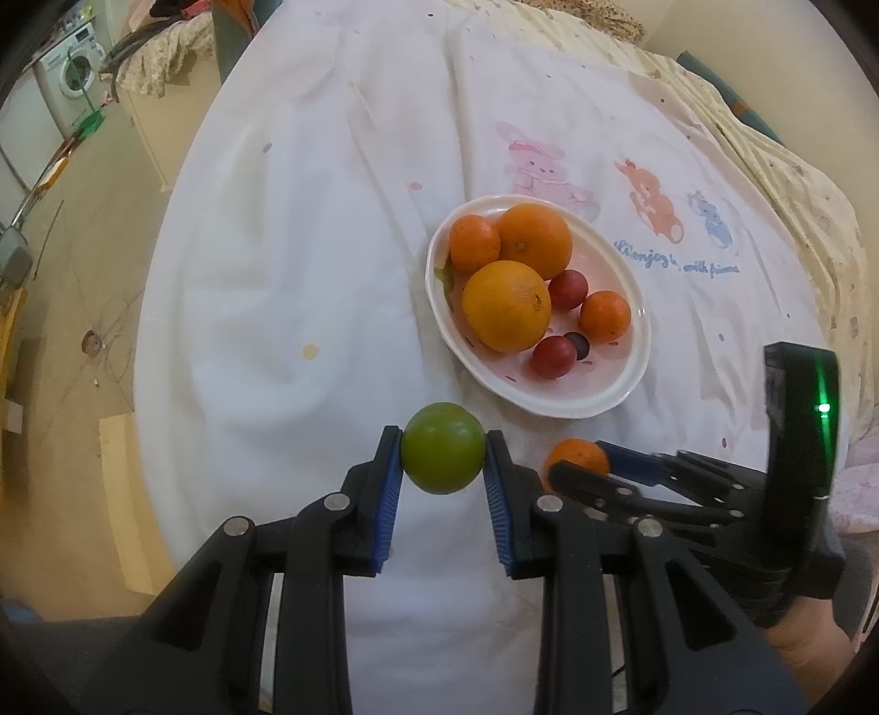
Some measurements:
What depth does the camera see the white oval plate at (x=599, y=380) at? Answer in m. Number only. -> 0.244
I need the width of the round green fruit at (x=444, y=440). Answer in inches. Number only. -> 1.2
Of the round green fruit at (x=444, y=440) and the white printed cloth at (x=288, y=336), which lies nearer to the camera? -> round green fruit
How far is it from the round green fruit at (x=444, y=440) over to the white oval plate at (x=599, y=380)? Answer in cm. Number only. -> 18.5
